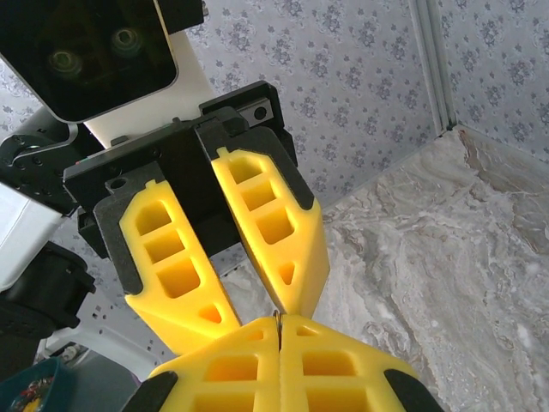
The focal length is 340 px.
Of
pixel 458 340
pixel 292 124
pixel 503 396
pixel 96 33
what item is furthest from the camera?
pixel 292 124

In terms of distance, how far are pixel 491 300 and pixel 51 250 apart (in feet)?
2.045

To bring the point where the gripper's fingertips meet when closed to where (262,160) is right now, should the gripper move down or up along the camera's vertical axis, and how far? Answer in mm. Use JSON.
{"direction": "up", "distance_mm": 52}

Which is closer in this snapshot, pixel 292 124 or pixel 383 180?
pixel 292 124

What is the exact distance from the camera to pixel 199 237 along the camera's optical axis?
16.0 centimetres

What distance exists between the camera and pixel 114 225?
4.32 inches

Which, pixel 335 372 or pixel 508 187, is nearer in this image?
pixel 335 372

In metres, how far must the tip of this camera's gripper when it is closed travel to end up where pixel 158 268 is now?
0.041

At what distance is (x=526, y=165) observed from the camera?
2.104 feet

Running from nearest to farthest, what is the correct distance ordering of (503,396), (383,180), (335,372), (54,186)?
1. (335,372)
2. (54,186)
3. (503,396)
4. (383,180)

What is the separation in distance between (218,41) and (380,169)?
512mm

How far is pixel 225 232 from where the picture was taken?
0.164 m

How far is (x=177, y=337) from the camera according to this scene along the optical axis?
9.7 centimetres

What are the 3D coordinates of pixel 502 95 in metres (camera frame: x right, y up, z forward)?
(0.442, 0.216, 0.646)

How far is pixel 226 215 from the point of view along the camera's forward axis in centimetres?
16.0

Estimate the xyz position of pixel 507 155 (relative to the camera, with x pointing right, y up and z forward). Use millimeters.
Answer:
(473, 103, 677)

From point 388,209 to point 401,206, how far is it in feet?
0.090

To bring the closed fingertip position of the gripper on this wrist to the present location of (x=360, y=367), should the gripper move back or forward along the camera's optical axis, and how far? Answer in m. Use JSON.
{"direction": "back", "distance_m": 0.029}

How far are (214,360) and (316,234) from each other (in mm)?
50

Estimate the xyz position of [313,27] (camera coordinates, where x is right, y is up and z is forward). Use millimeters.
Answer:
(74, 347, 647)

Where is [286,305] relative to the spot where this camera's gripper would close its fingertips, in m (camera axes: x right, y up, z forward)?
(0.002, 0.008, 0.000)

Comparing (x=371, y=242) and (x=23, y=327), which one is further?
(x=371, y=242)

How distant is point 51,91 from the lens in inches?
4.04

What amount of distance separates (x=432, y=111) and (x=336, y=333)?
2.894 ft

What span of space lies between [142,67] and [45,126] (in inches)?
5.79

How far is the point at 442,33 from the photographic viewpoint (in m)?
0.695

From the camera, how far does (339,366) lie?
72 mm
